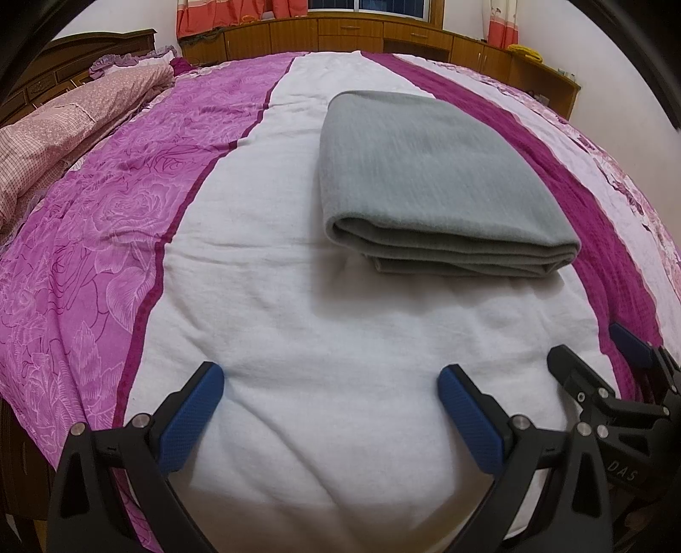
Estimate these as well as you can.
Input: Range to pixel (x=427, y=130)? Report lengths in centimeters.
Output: 15.3 cm
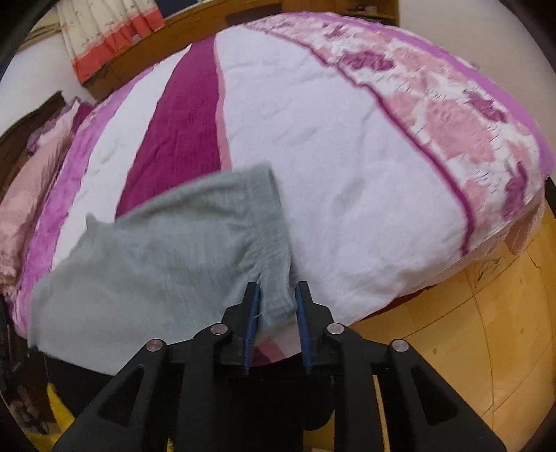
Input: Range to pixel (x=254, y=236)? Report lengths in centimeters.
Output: 15.0 cm
